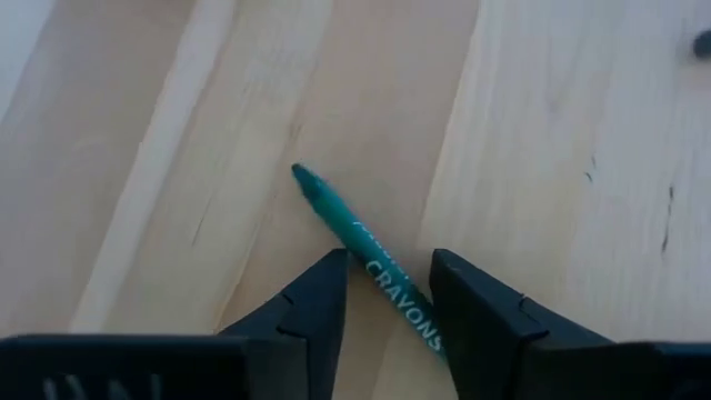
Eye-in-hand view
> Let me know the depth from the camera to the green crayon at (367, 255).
About 95 mm
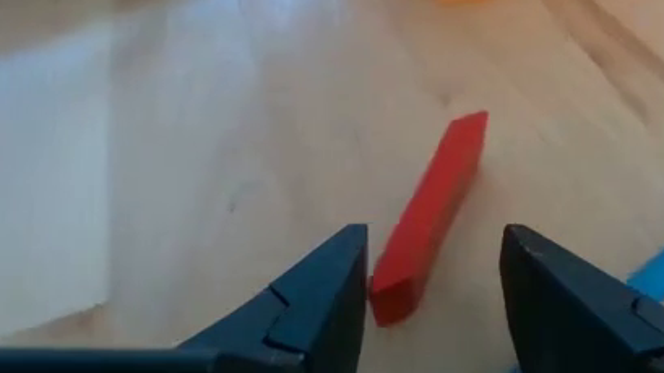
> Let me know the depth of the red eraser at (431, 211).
About 117 mm
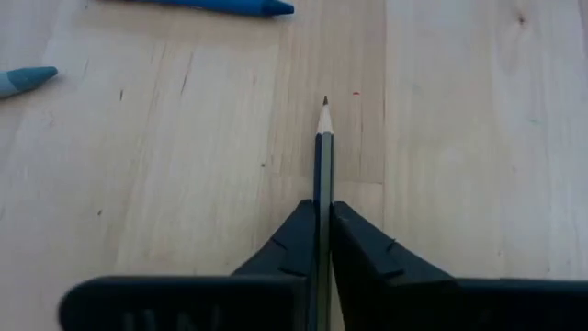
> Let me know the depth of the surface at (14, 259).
About 83 mm
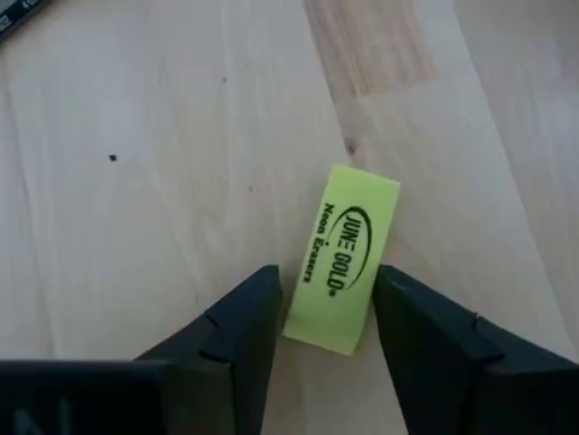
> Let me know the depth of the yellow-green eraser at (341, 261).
About 103 mm
